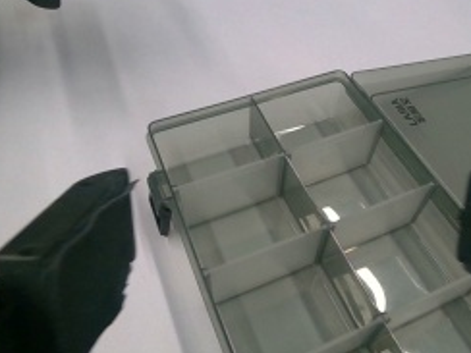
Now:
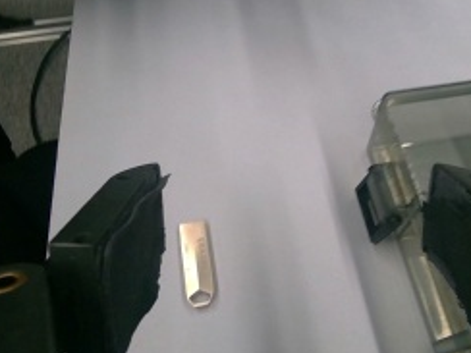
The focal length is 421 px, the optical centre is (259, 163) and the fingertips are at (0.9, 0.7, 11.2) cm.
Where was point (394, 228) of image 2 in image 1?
[169, 218]
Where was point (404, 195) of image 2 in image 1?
[166, 191]
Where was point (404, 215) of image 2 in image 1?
[170, 206]
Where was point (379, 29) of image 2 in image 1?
[176, 79]
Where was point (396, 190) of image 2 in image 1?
[161, 188]
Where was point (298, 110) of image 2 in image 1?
[110, 149]
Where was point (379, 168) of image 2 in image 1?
[153, 177]
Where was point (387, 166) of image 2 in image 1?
[156, 174]
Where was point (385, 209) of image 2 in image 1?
[158, 205]
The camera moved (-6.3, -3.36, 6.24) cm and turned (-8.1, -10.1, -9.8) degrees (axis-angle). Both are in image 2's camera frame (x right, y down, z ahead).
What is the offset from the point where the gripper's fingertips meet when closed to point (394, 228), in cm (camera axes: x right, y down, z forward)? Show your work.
In image 1: (169, 218)
Lens distortion: small
With the camera's turn undone = (169, 218) rotated by (8.1, 10.1, 9.8) degrees = (242, 148)
Shift in x = 242 - 394 = -152 px
Pixels from centre = 242 - 259 = -17 px
Depth = (focal length * move right - pixels from centre * move ahead) / shift = (421 * (-6.3) - (-17) * 6.24) / (-152) = (-2652.3 - (-106.08)) / (-152) = -2546.22 / (-152) = 16.8 cm
Right of the camera = (x - centre x) * depth / focal length = (394 - 259) * 16.8 / 421 = 5.4 cm
Down from the camera = (y - centre y) * depth / focal length = (228 - 163) * 16.8 / 421 = 2.6 cm
From the fingertips = (right, down, depth) - fingertips = (5.4, 2.6, 16.8) - (0.9, 0.7, 11.2) = (4.5, 1.9, 5.6) cm
Between the fingers? no
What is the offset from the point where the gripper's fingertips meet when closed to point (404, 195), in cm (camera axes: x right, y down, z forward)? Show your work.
In image 1: (166, 191)
Lens distortion: small
With the camera's turn undone = (166, 191) rotated by (8.1, 10.1, 9.8) degrees = (243, 122)
Shift in x = 243 - 404 = -161 px
Pixels from centre = 243 - 259 = -16 px
Depth = (focal length * move right - pixels from centre * move ahead) / shift = (421 * (-6.3) - (-16) * 6.24) / (-161) = (-2652.3 - (-99.84)) / (-161) = -2552.46 / (-161) = 15.9 cm
Right of the camera = (x - centre x) * depth / focal length = (404 - 259) * 15.9 / 421 = 5.5 cm
Down from the camera = (y - centre y) * depth / focal length = (195 - 163) * 15.9 / 421 = 1.2 cm
From the fingertips = (right, down, depth) - fingertips = (5.5, 1.2, 15.9) - (0.9, 0.7, 11.2) = (4.6, 0.5, 4.7) cm
Between the fingers? no
